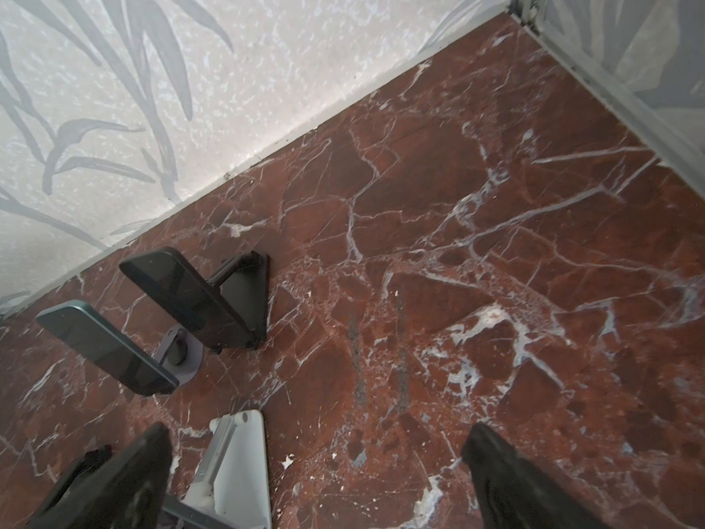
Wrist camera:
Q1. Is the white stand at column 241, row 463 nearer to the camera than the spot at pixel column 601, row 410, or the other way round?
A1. The spot at pixel column 601, row 410.

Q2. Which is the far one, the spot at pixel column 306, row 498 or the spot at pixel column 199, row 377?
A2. The spot at pixel column 199, row 377.

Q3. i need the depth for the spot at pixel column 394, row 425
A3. 27.8 centimeters.

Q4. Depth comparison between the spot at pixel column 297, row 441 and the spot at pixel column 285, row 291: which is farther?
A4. The spot at pixel column 285, row 291.

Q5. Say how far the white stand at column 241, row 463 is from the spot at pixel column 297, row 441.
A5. 6.5 centimeters.

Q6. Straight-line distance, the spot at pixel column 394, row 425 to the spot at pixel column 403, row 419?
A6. 1.0 centimeters.

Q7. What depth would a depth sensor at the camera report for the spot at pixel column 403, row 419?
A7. 27.7 centimeters.

